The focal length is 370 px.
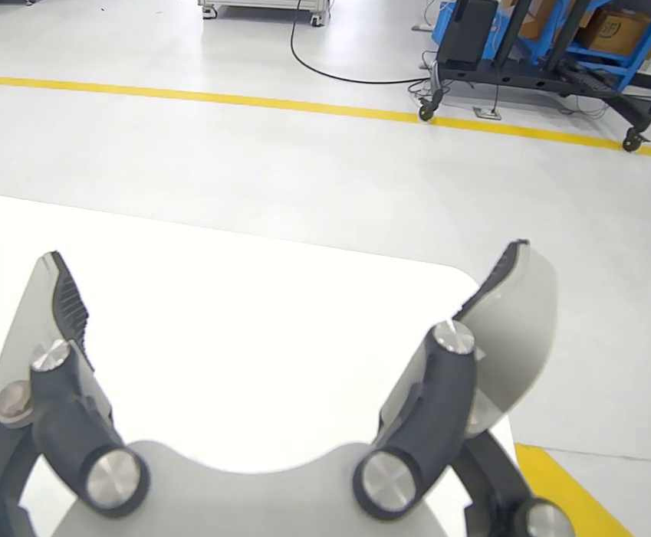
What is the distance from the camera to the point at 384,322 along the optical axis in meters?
0.35

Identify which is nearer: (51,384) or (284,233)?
(51,384)

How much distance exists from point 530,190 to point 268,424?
1.53 m

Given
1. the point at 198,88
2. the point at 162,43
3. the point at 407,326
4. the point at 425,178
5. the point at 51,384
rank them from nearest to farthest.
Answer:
the point at 51,384 < the point at 407,326 < the point at 425,178 < the point at 198,88 < the point at 162,43

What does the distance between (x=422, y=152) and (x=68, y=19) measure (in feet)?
8.89

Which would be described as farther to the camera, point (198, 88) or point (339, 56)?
point (339, 56)

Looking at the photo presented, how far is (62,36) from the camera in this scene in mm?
2008

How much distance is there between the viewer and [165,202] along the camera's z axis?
3.983 ft

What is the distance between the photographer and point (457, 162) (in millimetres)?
1556

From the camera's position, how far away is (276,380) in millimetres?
306

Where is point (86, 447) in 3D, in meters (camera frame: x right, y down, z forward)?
(-0.043, 0.033, 0.062)

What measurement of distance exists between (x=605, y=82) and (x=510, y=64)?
0.50 m

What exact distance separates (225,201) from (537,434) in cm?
108.9

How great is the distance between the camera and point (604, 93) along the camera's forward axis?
1804 mm

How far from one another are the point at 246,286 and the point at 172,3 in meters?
3.27

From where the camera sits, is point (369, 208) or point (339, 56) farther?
point (339, 56)

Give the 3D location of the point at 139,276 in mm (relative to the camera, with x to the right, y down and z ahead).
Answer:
(-185, 10, 341)

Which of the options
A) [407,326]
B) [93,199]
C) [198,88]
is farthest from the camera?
[198,88]

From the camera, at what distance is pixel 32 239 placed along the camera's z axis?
34.7 cm

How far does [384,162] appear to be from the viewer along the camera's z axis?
1502 mm

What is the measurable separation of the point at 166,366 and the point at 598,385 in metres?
1.11

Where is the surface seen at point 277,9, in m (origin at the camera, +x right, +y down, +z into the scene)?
(-0.362, -2.005, 2.597)

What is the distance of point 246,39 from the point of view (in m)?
2.19
